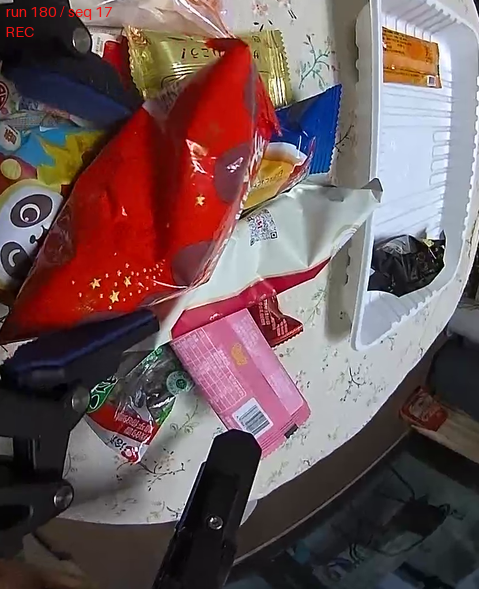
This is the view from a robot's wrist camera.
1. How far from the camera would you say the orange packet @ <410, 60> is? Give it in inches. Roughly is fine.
8
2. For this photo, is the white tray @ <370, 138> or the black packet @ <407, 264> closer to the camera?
white tray
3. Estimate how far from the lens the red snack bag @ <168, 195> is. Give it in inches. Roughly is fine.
4
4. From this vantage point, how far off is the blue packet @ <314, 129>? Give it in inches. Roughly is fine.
6
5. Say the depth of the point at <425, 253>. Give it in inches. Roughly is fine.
11
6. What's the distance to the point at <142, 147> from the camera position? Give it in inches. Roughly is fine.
4
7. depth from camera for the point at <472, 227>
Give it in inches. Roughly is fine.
15
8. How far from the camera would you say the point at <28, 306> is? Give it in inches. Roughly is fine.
3
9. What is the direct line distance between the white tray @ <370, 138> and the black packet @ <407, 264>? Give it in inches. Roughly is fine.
5
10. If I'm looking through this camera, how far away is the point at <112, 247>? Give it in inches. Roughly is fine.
4
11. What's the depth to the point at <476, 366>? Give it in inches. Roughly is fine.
69
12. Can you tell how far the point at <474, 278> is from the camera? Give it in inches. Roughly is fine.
66
